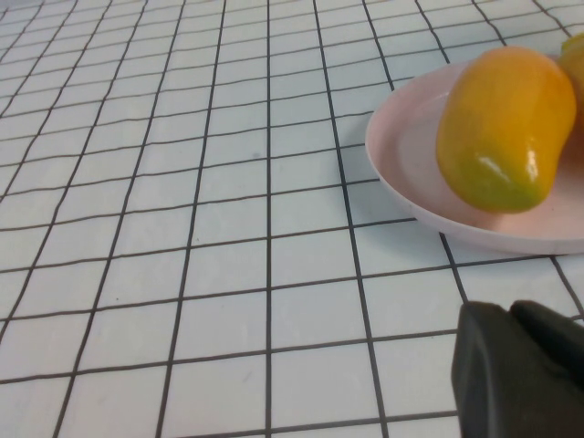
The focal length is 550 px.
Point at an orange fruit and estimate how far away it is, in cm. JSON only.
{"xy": [505, 129], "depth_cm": 26.2}
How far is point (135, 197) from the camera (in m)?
0.37
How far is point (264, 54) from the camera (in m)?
0.50
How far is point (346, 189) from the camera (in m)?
0.34
